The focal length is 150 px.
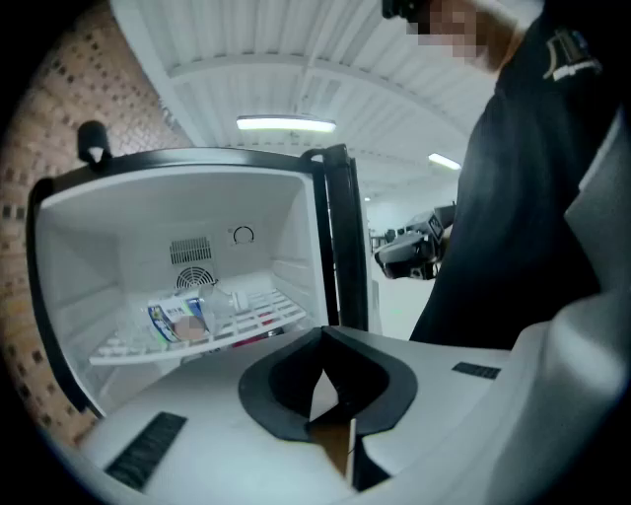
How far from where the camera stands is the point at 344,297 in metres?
0.198

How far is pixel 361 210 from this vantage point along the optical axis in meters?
0.174

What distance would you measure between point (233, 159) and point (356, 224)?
16.7 cm

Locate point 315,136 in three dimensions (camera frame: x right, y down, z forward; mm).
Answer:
(-34, -1977, 2190)

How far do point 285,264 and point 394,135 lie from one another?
10.051 feet

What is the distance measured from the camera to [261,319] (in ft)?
0.755

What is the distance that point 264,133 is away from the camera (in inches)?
78.72

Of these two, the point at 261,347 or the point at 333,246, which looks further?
the point at 333,246

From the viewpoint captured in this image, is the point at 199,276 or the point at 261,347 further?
the point at 199,276

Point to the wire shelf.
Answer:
(265, 317)

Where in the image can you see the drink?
(181, 321)

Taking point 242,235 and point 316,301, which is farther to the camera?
point 242,235

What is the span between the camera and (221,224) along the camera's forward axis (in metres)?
0.316

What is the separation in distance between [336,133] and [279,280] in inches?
108.27

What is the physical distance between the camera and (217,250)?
12.39 inches

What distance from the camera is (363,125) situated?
6.169 feet

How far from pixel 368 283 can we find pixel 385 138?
3098mm

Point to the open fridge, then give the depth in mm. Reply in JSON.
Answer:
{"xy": [287, 213], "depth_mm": 244}

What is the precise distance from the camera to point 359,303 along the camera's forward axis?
190 mm

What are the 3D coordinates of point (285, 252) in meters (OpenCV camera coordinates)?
(-0.060, 0.001, 0.277)
